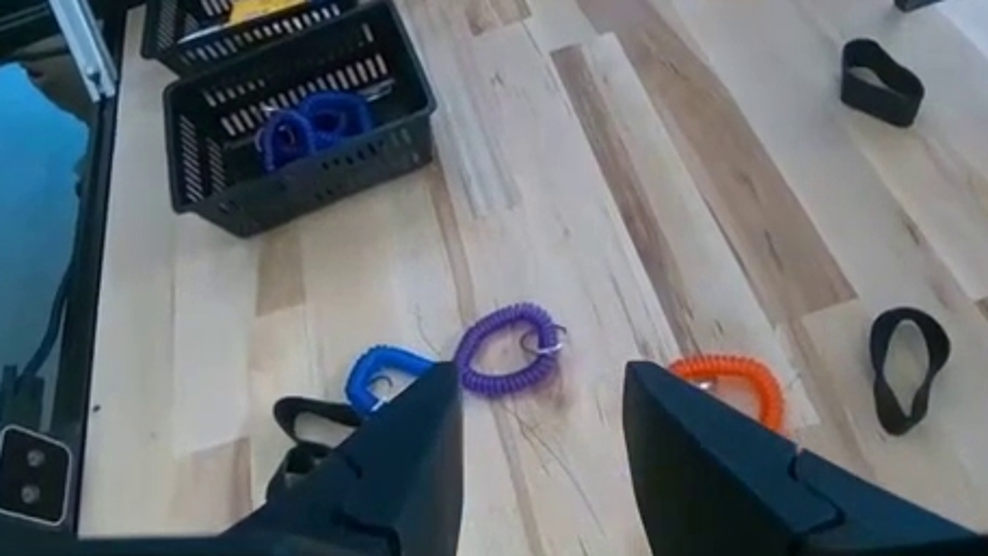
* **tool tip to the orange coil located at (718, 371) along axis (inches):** 7
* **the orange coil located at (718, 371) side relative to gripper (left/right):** right
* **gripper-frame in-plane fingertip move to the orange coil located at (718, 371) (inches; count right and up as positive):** 4, -4
